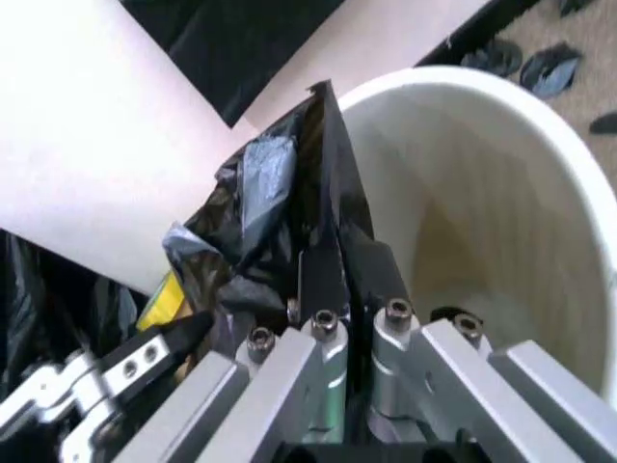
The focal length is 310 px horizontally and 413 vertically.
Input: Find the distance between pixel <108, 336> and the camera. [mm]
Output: roughly 668 millimetres
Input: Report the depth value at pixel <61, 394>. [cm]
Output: roughly 17.8 centimetres
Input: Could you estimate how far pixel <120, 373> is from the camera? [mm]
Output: roughly 177 millimetres
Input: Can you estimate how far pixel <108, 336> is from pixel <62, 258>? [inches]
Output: roughly 5.9 inches
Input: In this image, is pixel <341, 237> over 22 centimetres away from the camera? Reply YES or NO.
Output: NO
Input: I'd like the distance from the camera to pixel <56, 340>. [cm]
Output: roughly 60.8 centimetres
